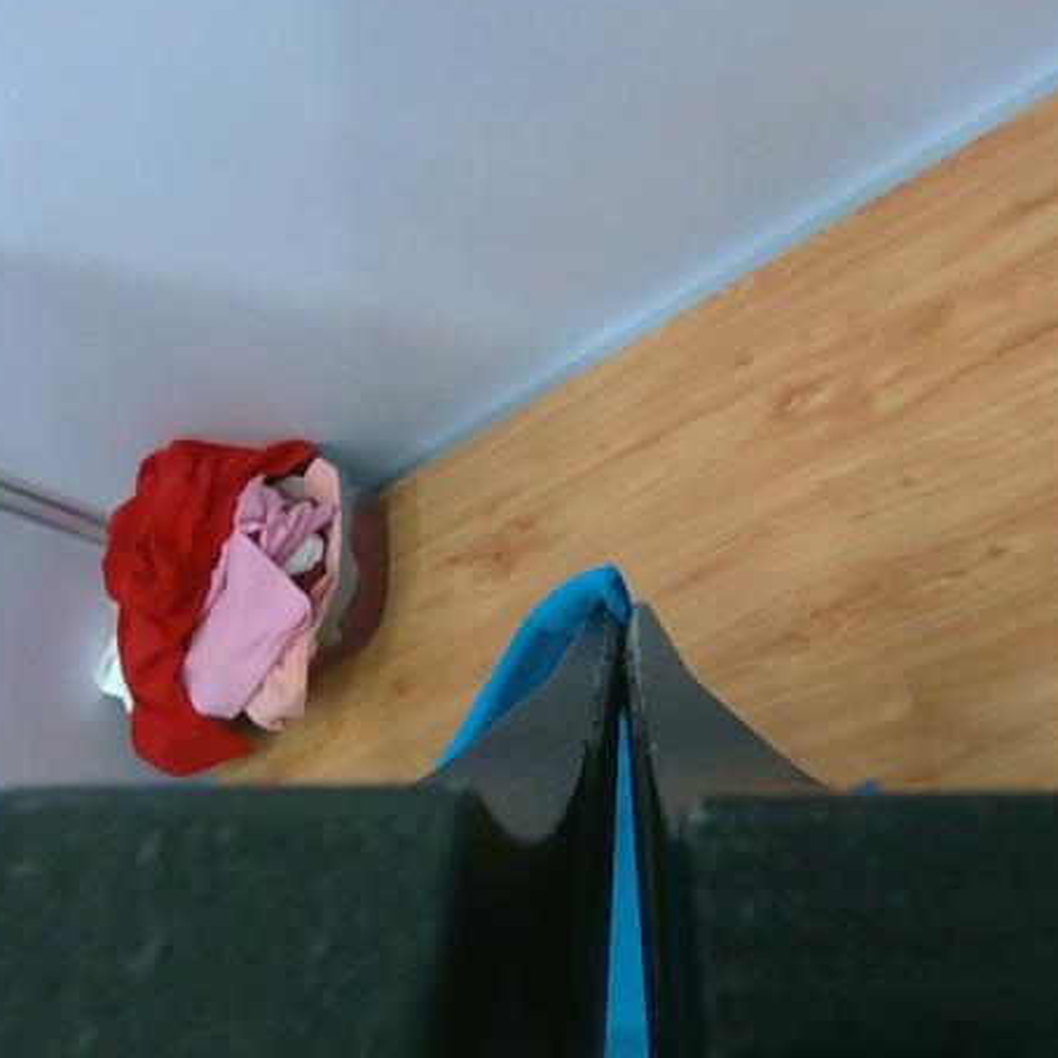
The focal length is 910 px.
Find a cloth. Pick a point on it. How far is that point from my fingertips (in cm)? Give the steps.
Where the fingertips would meet: at (624, 616), depth ≈ 14.9 cm
Cloth: at (169, 532), depth ≈ 85.4 cm
Ahead = object depth - fingertip depth = 85.4 - 14.9 = 70.5 cm
Right of the fingertips ≈ -43.6 cm
Down from the fingertips ≈ 1.8 cm
Distance = √(ahead² + right² + down²) = √(70.5² + (-43.6)² + 1.8²) = 82.9 cm
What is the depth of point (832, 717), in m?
0.593
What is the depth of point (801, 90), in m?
0.692
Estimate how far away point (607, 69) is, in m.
0.662
